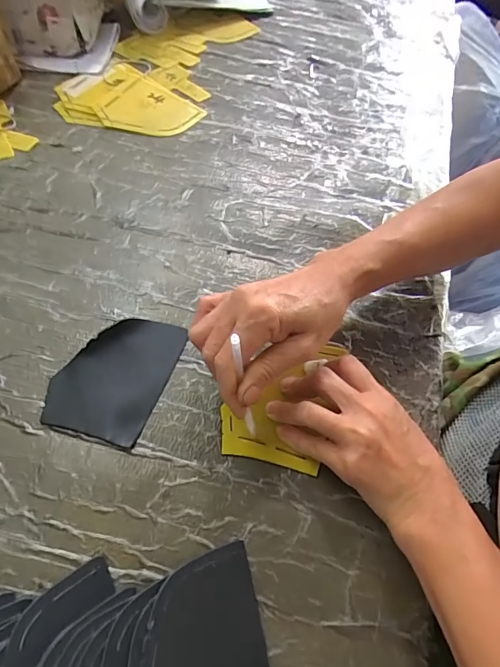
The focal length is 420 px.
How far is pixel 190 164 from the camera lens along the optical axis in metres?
0.447

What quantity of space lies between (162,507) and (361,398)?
16.6 cm

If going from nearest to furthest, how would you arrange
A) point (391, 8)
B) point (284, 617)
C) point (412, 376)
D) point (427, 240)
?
point (284, 617) → point (427, 240) → point (412, 376) → point (391, 8)

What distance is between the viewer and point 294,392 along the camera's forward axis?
33.3 centimetres

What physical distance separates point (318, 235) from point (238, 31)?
12.80 inches

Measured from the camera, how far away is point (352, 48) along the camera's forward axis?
1.779 feet

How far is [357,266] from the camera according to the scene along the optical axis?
0.996ft

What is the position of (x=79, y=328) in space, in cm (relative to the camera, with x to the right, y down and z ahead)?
(-14.8, -0.5, 36.6)

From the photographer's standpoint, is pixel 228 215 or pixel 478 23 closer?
pixel 228 215

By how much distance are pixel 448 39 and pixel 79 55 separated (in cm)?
48.0

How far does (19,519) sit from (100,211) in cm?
28.0

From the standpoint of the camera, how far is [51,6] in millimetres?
464

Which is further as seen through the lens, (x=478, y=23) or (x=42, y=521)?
(x=478, y=23)

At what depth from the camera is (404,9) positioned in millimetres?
592

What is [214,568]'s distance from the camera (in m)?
0.289

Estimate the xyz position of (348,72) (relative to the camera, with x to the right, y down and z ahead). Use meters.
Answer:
(0.125, -0.332, 0.527)

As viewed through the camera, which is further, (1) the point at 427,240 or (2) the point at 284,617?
(1) the point at 427,240

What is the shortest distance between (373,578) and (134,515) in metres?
0.175

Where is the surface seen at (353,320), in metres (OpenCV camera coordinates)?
(0.094, -0.012, 0.376)

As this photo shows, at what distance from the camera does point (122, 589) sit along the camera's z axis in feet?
0.933

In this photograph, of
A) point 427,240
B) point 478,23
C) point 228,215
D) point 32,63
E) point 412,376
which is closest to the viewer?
point 427,240

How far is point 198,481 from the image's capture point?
318mm

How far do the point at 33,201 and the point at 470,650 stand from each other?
0.491 m
